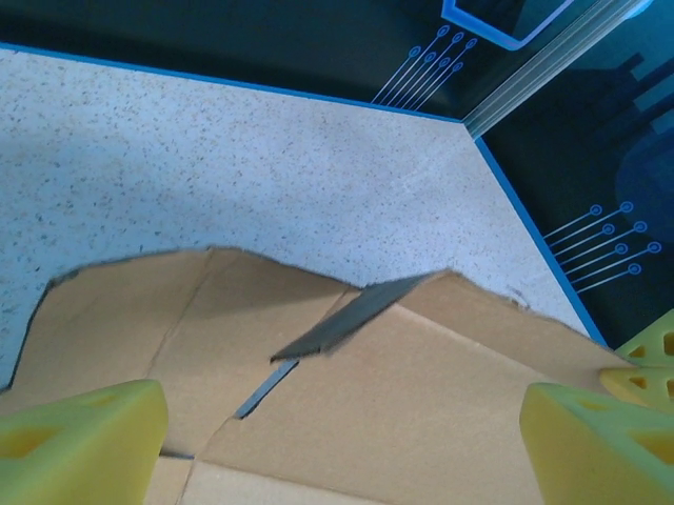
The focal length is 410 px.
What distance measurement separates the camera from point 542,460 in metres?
0.084

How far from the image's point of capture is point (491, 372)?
195 millimetres

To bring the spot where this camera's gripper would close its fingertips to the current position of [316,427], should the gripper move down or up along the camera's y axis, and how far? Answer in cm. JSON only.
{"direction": "down", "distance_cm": 6.4}

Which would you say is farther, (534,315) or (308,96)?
(308,96)

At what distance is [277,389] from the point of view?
202 millimetres

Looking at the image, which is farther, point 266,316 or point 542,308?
point 542,308

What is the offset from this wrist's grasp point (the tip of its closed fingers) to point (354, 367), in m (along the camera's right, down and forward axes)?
(0.007, 0.019, 0.096)

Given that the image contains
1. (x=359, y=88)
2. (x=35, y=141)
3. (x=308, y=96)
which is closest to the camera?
(x=35, y=141)

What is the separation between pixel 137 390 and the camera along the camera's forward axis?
0.083m

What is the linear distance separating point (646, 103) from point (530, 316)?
65.5 centimetres

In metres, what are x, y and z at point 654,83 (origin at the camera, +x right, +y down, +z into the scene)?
(0.471, -0.250, 0.602)

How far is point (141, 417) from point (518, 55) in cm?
75.6

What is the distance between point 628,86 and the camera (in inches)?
24.55

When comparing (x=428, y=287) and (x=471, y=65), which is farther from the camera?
(x=471, y=65)

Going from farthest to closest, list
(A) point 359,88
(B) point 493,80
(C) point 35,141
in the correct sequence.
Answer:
(B) point 493,80 > (A) point 359,88 > (C) point 35,141

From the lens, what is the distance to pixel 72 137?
0.987ft

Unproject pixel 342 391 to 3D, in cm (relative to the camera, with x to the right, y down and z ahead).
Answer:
(0.3, 7.0, 20.5)

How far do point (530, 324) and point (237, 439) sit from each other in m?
0.171

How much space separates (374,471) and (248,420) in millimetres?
102

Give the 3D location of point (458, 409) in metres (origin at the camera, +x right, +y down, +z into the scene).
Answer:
(0.066, 0.085, 0.220)

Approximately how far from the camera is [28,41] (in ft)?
1.077

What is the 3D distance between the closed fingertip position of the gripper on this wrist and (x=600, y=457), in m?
0.050

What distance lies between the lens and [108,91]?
0.339 meters

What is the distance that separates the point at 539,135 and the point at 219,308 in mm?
739

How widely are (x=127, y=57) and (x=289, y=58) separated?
0.169 metres

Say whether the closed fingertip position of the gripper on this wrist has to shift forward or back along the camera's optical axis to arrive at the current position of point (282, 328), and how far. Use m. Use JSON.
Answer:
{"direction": "forward", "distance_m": 0.074}

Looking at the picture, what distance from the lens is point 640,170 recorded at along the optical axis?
626 mm
